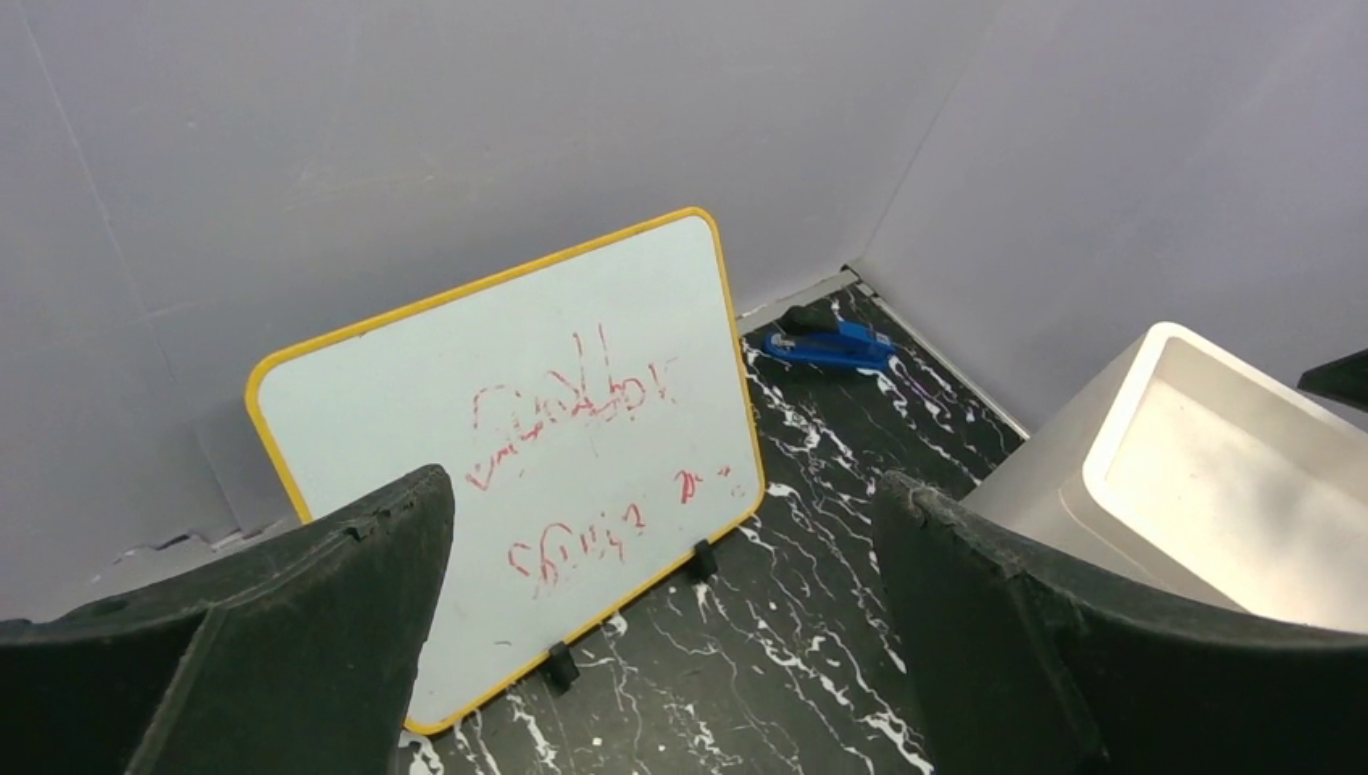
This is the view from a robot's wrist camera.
What's your best estimate of how long the blue stapler is? -> 13.8 cm
